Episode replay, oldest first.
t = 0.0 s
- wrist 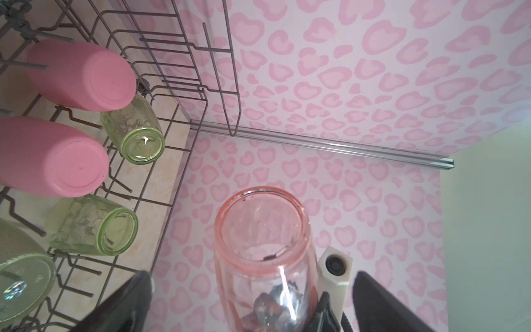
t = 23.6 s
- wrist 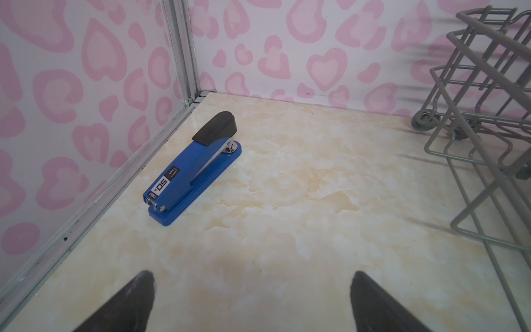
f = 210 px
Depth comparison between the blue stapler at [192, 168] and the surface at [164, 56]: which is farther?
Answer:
surface at [164, 56]
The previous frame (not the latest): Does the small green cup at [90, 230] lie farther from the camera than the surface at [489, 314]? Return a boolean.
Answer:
False
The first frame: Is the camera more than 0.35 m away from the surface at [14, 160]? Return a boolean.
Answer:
False
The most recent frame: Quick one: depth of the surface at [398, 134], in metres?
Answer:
0.362
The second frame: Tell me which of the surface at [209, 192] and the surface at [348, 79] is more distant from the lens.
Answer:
surface at [348, 79]
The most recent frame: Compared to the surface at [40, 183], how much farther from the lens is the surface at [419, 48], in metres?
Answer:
0.143
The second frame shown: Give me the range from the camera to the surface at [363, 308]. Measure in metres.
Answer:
0.087
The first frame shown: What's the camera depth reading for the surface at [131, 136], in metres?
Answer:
0.283
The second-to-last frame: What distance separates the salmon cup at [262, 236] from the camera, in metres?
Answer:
0.124
